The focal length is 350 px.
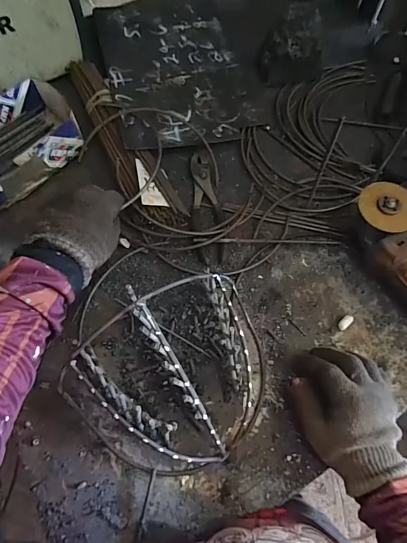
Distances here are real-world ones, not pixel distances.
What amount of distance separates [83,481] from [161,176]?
41.9 cm

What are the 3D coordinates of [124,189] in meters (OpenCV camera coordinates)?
(-0.117, -0.121, 0.525)

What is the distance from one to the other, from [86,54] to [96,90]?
0.098m

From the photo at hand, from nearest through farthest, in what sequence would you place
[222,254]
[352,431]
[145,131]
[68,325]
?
[352,431] < [68,325] < [222,254] < [145,131]

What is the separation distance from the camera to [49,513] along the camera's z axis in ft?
1.259

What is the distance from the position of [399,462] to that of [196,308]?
11.32 inches

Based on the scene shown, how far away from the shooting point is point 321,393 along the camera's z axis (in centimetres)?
40.0

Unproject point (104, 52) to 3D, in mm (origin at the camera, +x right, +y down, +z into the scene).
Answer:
(-185, -409, 656)

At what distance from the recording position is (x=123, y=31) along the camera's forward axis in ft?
2.275

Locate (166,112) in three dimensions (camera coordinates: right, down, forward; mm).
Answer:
(-63, -268, 596)

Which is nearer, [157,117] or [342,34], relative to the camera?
[157,117]

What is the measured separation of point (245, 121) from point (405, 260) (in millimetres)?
349

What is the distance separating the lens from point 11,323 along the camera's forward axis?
0.320 meters

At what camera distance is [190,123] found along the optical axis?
59.1 centimetres

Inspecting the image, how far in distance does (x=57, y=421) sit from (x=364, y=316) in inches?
16.42

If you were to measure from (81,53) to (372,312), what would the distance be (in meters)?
0.656

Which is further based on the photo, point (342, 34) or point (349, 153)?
point (342, 34)

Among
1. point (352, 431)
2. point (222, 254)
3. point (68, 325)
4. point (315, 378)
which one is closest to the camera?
point (352, 431)

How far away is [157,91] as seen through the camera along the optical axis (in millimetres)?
623

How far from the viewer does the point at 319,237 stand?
53.9 cm

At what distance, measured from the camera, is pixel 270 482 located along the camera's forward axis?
0.402 m

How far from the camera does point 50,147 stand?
0.536 meters

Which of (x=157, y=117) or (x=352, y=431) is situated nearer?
(x=352, y=431)
